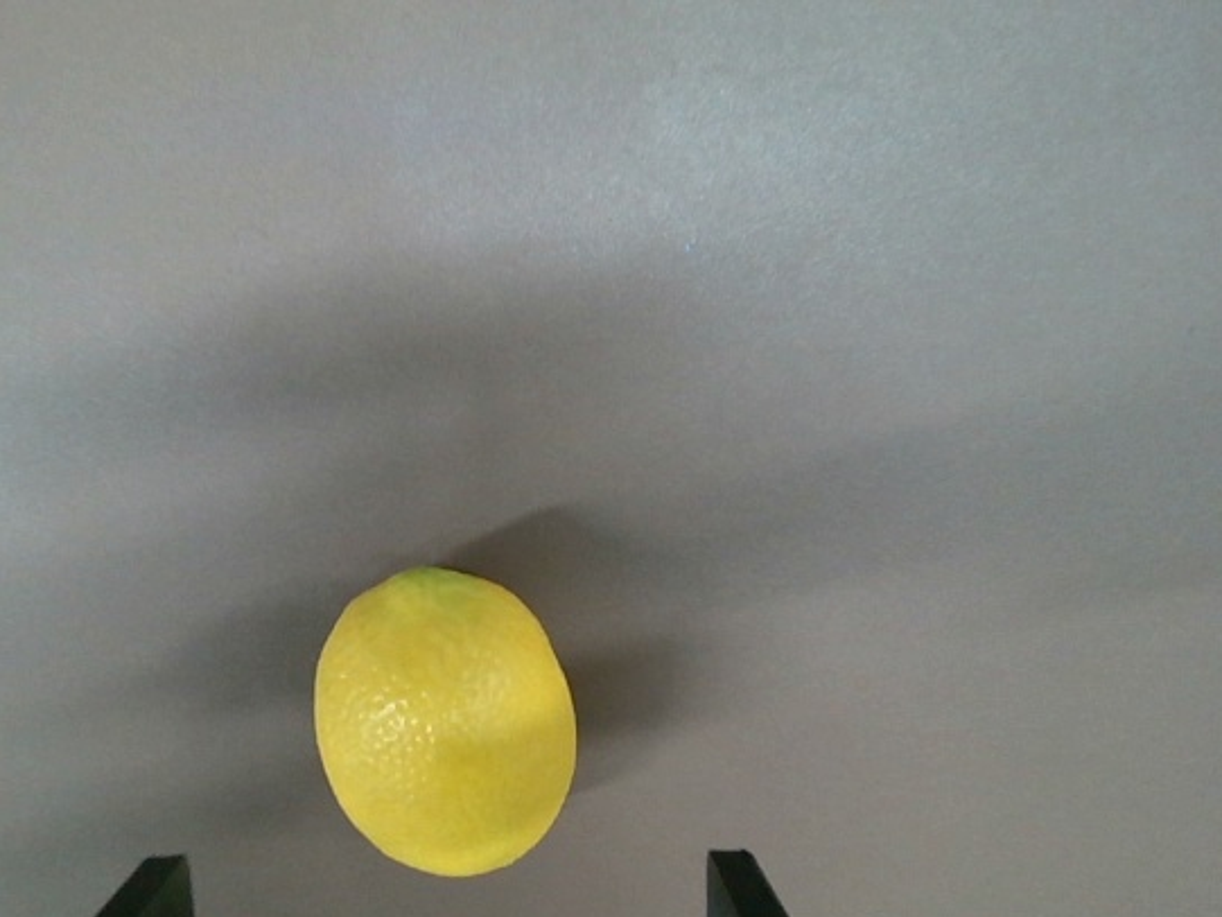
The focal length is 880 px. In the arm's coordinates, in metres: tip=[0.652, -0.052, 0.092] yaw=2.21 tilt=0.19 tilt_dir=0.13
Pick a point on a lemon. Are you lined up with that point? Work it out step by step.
Lemon: pixel (443, 721)
Going straight down, the gripper lands at: (476, 754)
Gap right in the image ≈ -0.008 m
Gap up in the image ≈ 0.008 m
Image right, in the arm's axes = (cos(yaw), sin(yaw)) = (cos(2.21), sin(2.21)) = (-0.597, 0.803)
Image up, in the arm's axes = (-sin(yaw), cos(yaw)) = (-0.803, -0.597)
Move = gap right × image right + gap up × image up = -0.008 × (-0.597, 0.803) + 0.008 × (-0.803, -0.597) = (-0.002, -0.011) m
Goal = tip + move = (0.652, -0.052) + (-0.002, -0.011) = (0.650, -0.063) m
Distance to move = √((-0.002)² + (-0.011)²) = 0.011 m
Lined up (within 0.02 m)? 0.011 < 0.02, so yes
